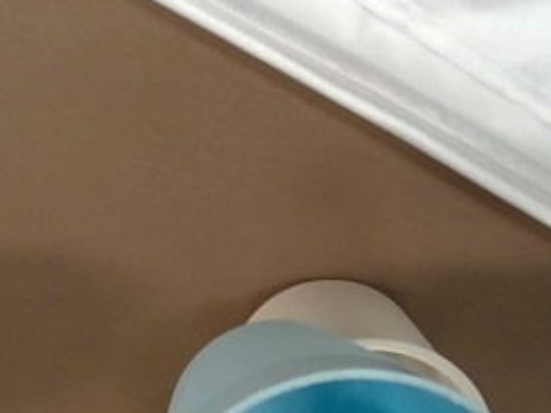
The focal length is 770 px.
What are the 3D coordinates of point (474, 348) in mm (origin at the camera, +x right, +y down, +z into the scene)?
(91, 66, 361)

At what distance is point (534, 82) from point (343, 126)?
0.08m

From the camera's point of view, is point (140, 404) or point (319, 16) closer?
point (319, 16)

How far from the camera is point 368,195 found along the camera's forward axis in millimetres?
341

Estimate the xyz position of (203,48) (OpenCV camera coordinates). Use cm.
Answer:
(-3.0, -6.5, 32.1)

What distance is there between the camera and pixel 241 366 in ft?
0.53

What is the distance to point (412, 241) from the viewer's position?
1.141 ft

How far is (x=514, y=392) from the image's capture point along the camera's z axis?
0.37 m

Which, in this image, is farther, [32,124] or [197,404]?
[32,124]

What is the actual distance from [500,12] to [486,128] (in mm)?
47

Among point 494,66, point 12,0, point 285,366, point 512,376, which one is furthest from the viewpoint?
point 512,376

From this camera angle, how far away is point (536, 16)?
331 millimetres

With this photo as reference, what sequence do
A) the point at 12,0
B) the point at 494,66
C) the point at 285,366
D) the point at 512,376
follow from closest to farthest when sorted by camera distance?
the point at 285,366 → the point at 12,0 → the point at 494,66 → the point at 512,376

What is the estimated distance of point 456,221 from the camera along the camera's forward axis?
1.141ft

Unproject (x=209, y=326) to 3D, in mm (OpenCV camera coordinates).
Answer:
(-30, 55, 347)

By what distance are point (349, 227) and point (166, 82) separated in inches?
3.98

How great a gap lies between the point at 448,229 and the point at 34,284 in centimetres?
18.5

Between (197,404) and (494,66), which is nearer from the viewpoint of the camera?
(197,404)

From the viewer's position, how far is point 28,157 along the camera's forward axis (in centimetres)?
32.2

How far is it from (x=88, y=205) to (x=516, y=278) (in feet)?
0.63

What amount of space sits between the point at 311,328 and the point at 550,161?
189 millimetres

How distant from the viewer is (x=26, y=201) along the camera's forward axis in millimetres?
326

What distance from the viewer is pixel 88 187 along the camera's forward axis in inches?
12.90
